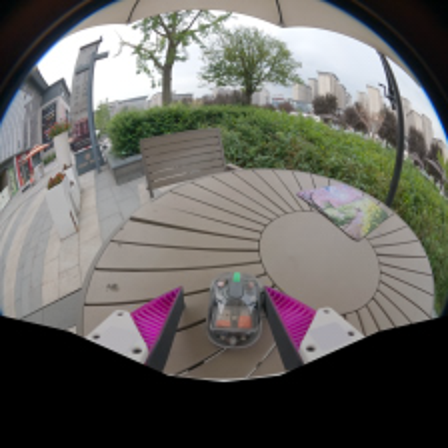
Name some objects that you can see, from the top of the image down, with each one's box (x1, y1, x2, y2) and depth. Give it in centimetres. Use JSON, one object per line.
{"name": "green tree", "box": [94, 100, 112, 138], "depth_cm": 319.5}
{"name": "brown slatted chair", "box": [140, 128, 236, 198], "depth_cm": 92.1}
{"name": "colorful floral mouse pad", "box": [298, 184, 388, 240], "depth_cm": 36.3}

